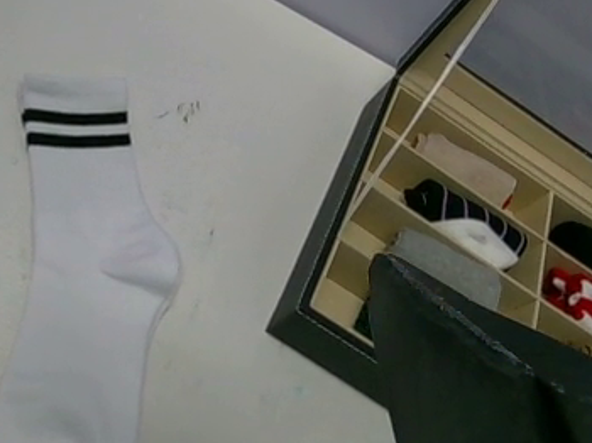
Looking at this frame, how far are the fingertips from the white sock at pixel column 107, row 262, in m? approx. 0.279 m
